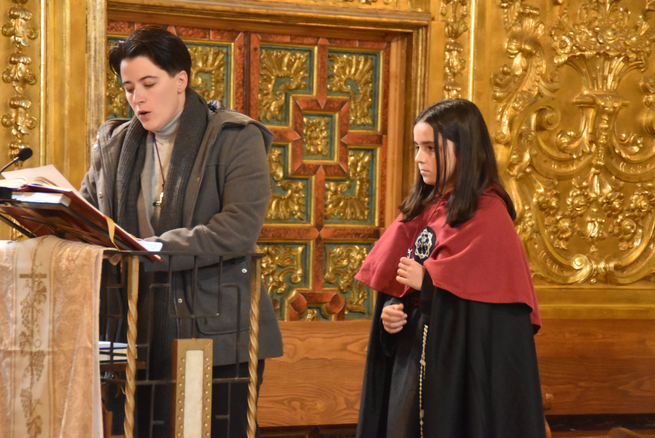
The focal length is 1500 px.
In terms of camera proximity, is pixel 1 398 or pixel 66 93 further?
pixel 66 93

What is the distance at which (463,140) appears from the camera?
466cm

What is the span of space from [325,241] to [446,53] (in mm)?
1193

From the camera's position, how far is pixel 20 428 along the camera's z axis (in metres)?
3.48

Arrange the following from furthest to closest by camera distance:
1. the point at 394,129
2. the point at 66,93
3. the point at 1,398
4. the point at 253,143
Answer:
the point at 394,129
the point at 66,93
the point at 253,143
the point at 1,398

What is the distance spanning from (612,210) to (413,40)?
162 centimetres

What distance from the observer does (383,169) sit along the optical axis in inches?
323

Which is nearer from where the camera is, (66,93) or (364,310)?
(66,93)

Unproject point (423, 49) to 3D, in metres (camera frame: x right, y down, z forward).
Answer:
(0.51, -0.90, 7.93)

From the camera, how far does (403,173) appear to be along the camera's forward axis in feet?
26.7

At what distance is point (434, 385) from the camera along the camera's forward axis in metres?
4.44

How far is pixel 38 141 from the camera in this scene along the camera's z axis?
271 inches

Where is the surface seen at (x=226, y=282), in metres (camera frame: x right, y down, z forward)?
(-0.29, 0.18, 4.27)

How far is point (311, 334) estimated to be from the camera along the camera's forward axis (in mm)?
7184

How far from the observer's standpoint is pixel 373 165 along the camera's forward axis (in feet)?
27.0

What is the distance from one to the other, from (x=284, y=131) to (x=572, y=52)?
170cm

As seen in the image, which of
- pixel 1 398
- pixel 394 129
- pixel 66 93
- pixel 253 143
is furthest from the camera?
pixel 394 129

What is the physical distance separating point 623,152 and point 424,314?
4277 mm

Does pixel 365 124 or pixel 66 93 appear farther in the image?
pixel 365 124

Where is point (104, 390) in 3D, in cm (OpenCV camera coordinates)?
(-59, 45, 397)

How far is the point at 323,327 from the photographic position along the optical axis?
7.23 m

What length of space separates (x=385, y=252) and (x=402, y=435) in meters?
0.73

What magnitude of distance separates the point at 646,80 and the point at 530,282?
4.27 meters
